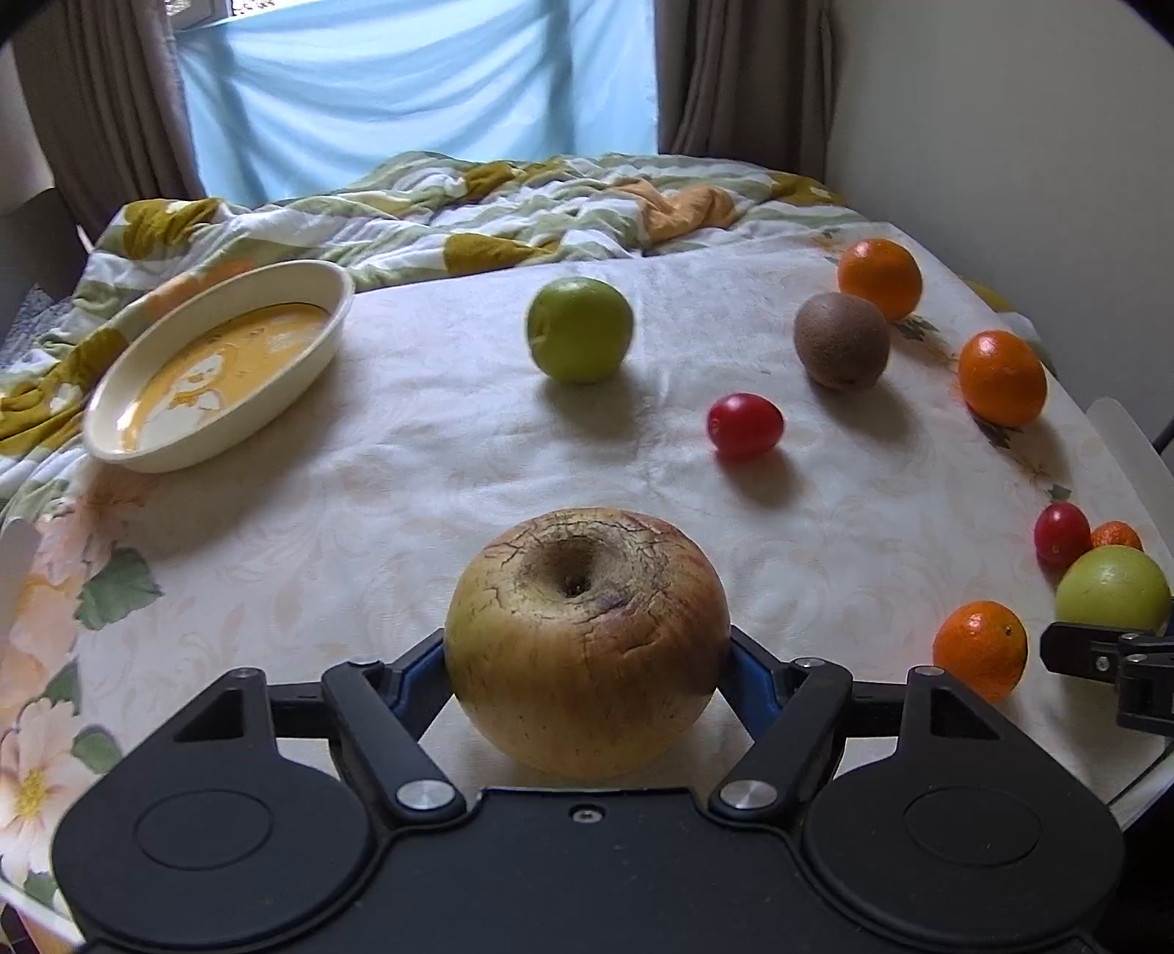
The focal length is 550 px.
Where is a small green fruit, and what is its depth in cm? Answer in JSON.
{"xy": [580, 323], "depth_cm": 23.4}
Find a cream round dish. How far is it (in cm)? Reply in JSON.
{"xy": [230, 359], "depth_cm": 29.1}
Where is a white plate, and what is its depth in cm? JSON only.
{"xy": [291, 282], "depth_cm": 31.5}
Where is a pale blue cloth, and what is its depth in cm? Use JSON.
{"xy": [307, 94], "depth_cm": 98.7}
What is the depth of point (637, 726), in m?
0.108
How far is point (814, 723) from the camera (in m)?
0.076
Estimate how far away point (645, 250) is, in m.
0.757
